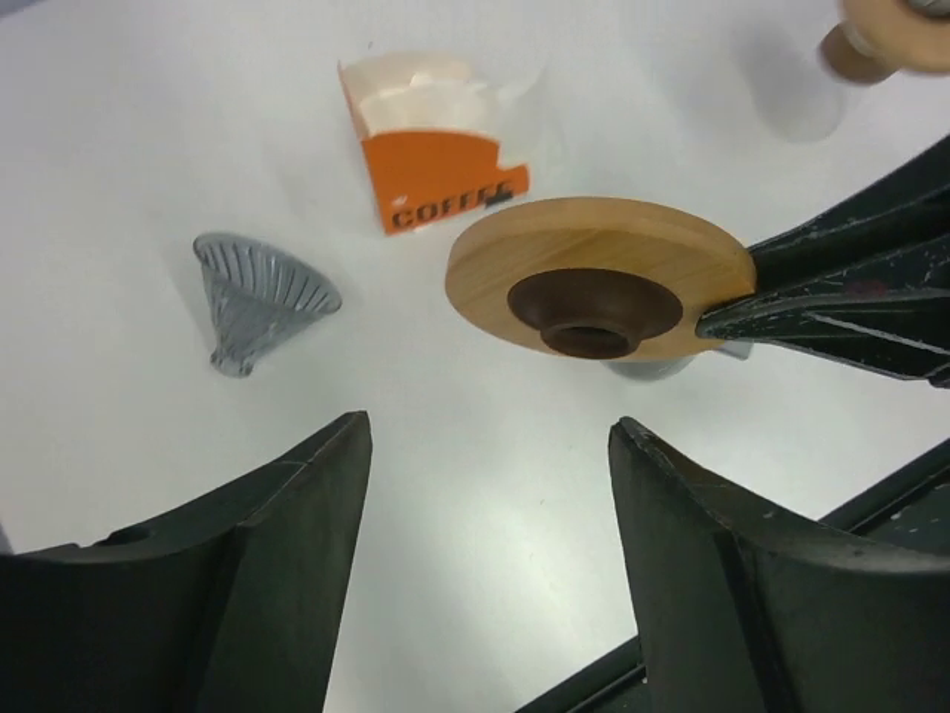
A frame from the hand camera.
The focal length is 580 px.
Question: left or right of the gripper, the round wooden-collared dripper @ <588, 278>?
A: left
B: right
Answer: B

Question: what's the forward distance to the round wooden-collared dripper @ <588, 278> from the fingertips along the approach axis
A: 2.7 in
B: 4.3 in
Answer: A

